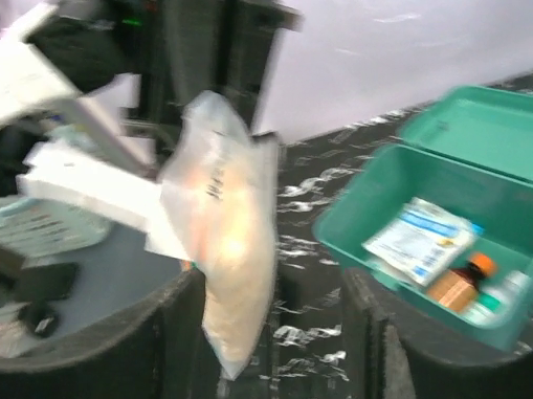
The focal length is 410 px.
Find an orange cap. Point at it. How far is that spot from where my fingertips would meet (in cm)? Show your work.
Where the fingertips would meet: at (272, 274), depth: about 14.9 cm
Orange cap: at (486, 265), depth: about 46.0 cm
Forward = object depth - fingertip depth = 46.0 - 14.9 = 31.1 cm
Right of the fingertips: about 22.3 cm
Down from the fingertips: about 2.5 cm
Straight-line distance = sqrt(forward^2 + right^2 + down^2) = sqrt(31.1^2 + 22.3^2 + 2.5^2) = 38.4 cm
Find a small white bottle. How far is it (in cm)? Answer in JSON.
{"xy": [493, 300], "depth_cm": 42.6}
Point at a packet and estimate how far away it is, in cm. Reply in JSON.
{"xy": [425, 237], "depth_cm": 50.1}
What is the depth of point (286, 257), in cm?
62.4
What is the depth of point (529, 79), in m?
0.644
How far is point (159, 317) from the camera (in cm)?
11.4
